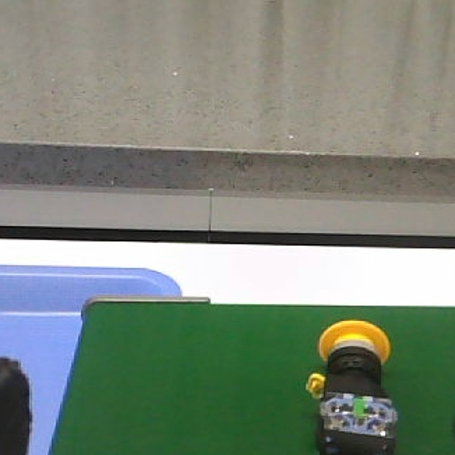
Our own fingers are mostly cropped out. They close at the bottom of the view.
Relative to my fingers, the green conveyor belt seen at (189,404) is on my left.
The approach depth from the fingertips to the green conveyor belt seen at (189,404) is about 8.5in.
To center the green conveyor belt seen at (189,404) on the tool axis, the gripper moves 1.2in to the left and 5.2in down.
